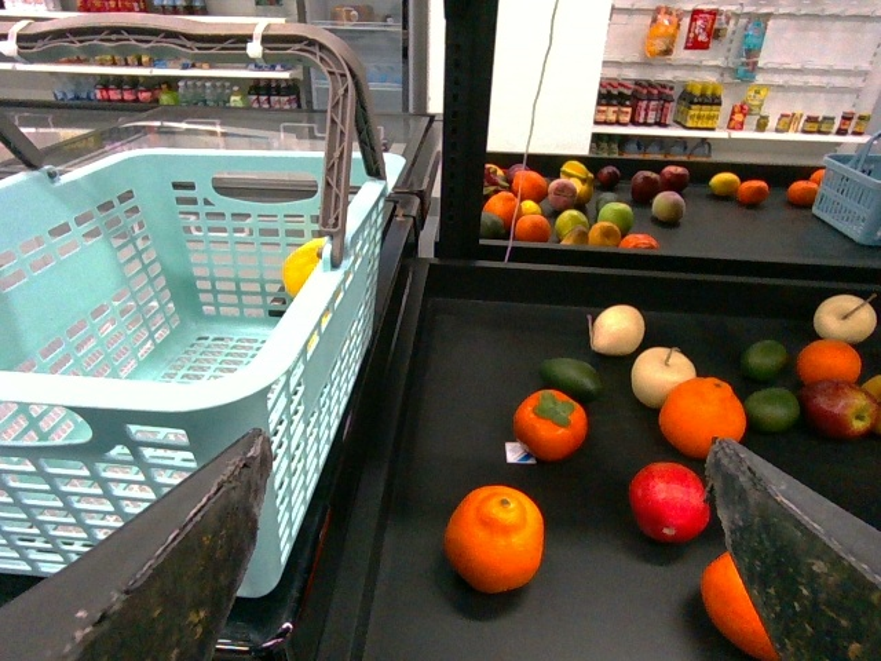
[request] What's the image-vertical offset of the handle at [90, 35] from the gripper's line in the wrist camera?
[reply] Up by 6.3 centimetres.
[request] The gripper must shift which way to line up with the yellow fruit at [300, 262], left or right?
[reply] Left.
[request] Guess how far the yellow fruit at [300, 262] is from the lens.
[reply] 50.0 centimetres.
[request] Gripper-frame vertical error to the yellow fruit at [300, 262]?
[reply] Down by 12.2 centimetres.
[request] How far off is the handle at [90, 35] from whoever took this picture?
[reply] 30.9 centimetres.
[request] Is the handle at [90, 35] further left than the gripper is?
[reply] Yes.
